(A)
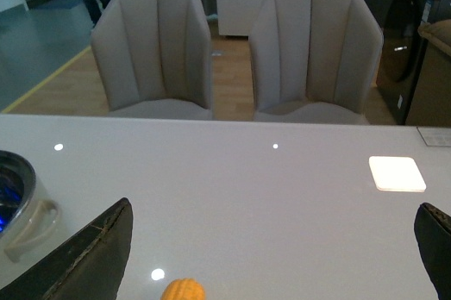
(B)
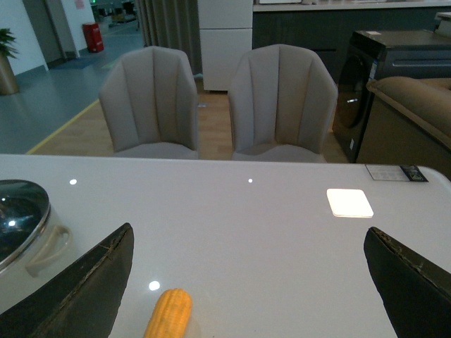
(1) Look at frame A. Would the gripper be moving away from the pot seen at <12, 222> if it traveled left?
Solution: No.
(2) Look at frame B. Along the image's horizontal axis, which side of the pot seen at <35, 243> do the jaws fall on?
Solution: Right.
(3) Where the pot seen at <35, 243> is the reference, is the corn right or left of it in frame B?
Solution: Right.
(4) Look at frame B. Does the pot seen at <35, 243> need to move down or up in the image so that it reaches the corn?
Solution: Down.
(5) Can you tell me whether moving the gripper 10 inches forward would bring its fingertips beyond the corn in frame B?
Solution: Yes.
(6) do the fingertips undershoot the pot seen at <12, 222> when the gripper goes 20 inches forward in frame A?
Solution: No.
